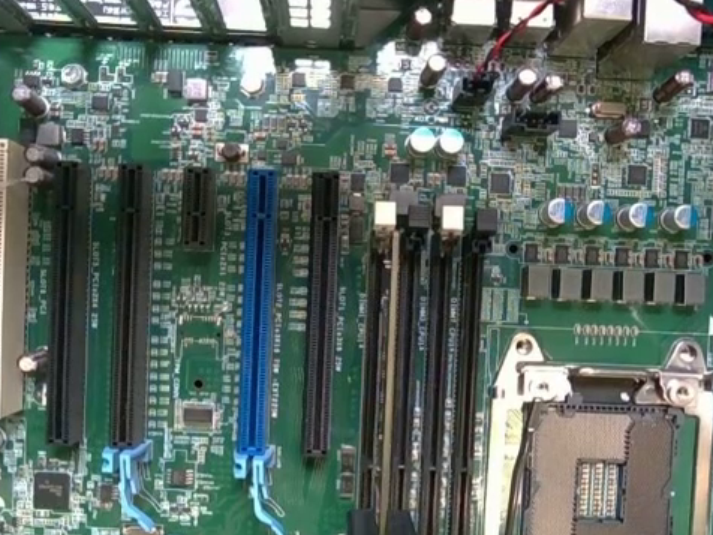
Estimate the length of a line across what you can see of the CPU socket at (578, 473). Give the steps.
Physical span ≈ 7.7 cm
Edge pixels: (489, 468), (712, 482)
Span in the image = √((712 - 489)² + (482 - 468)²) = 223 px
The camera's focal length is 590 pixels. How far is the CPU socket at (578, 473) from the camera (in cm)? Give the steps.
Distance = focal length · physical span / span in the image = 590 · 7.7 / 223 = 20.4 cm
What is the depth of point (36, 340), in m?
0.193
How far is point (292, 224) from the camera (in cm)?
19.6
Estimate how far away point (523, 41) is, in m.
0.191
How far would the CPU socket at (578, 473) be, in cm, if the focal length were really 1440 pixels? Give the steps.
Distance = focal length · physical span / span in the image = 1440 · 7.7 / 223 = 49.7 cm
